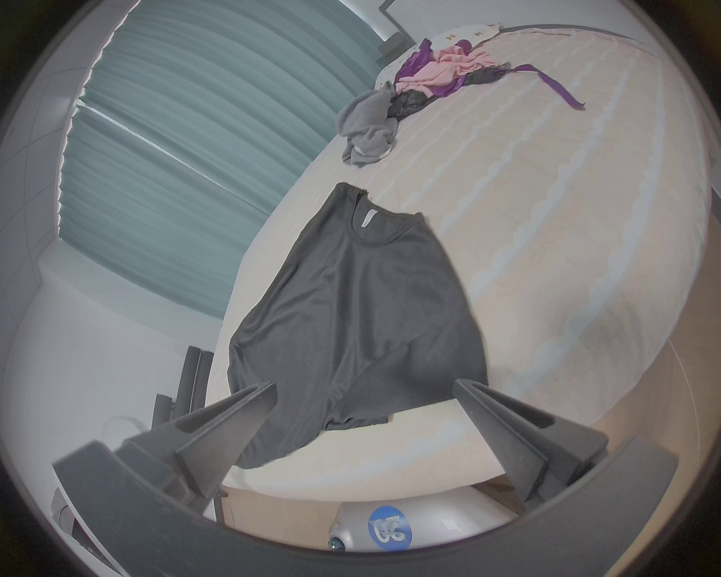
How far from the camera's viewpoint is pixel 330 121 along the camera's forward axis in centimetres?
118.0

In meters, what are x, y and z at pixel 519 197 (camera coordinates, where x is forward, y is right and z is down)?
(0.141, 0.151, -0.086)

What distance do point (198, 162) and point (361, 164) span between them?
1.588 metres

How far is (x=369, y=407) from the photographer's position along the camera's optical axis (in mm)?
157

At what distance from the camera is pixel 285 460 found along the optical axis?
0.678 ft

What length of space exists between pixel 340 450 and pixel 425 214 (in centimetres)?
28.0

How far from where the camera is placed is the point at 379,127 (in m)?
0.348

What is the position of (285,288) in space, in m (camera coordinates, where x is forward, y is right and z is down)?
(0.411, -0.164, -0.001)

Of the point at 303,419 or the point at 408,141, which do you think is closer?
the point at 303,419

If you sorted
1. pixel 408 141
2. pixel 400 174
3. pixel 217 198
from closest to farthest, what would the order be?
1. pixel 400 174
2. pixel 408 141
3. pixel 217 198

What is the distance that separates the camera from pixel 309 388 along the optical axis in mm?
228

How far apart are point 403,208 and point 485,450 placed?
275 millimetres

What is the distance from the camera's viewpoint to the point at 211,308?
6.900ft

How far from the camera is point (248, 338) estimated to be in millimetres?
467

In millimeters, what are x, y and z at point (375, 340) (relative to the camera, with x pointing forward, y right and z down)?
(189, 16, 51)

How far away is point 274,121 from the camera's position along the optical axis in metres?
1.078

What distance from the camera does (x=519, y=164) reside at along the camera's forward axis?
14.8cm

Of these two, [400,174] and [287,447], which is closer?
[287,447]

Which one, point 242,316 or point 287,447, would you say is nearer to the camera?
point 287,447

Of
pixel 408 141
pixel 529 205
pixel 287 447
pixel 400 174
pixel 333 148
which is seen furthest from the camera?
pixel 333 148

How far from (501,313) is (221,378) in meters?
0.807

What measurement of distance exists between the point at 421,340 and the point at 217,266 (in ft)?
7.363

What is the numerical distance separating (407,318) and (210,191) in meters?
1.876
